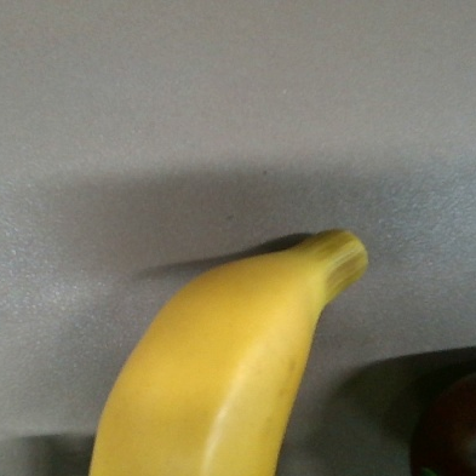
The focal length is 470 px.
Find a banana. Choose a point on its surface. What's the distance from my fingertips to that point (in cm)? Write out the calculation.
Where the fingertips would meet: pixel (183, 473), depth: about 16.4 cm
Banana: pixel (198, 408), depth: about 9.7 cm
Forward = object depth - fingertip depth = 9.7 - 16.4 = -6.7 cm
Right of the fingertips: about 0.7 cm
Down from the fingertips: about -3.9 cm
Straight-line distance = sqrt(forward^2 + right^2 + down^2) = sqrt((-6.7)^2 + 0.7^2 + (-3.9)^2) = 7.8 cm
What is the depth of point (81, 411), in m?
0.144
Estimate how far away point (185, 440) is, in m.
0.096
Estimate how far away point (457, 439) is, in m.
0.118
